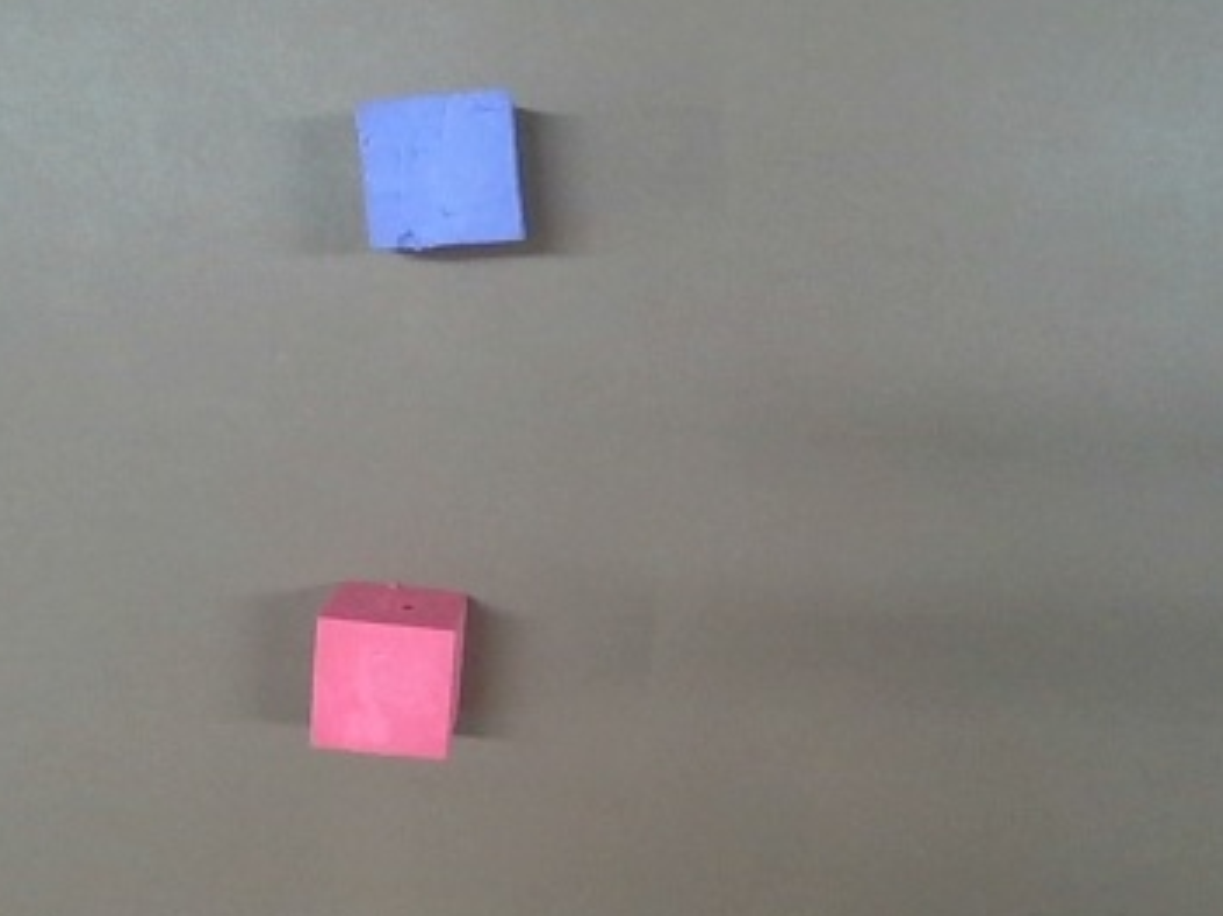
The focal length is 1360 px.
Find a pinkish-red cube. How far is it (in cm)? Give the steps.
Pixel: (388, 639)
Edge pixels: (378, 754), (395, 587)
Size in the image = √((395 - 378)² + (754 - 587)²) = 168 px
True size ≈ 7.5 cm
Distance = focal length × true size / size in the image = 1360 × 7.5 / 168 = 60.7 cm
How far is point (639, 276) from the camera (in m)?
0.60
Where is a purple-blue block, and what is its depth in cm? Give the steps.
Pixel: (437, 151)
Edge pixels: (364, 178), (517, 164)
Size in the image = √((517 - 364)² + (178 - 164)²) = 154 px
True size ≈ 6.1 cm
Distance = focal length × true size / size in the image = 1360 × 6.1 / 154 = 53.9 cm
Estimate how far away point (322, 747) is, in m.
0.65
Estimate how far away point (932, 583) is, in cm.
62.7
